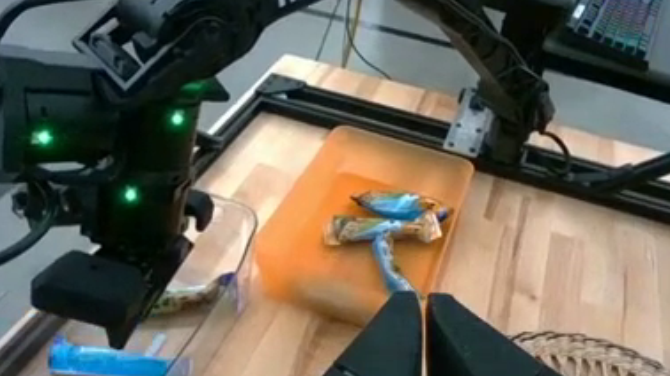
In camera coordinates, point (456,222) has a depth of 0.710 metres.
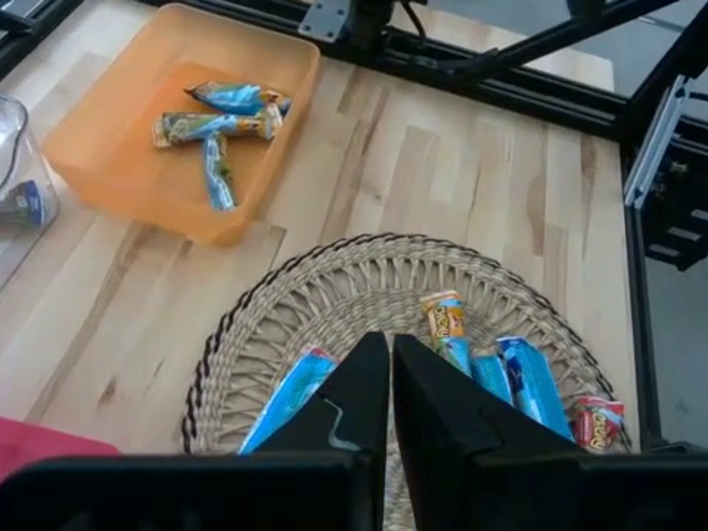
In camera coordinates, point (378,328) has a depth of 0.432 metres.
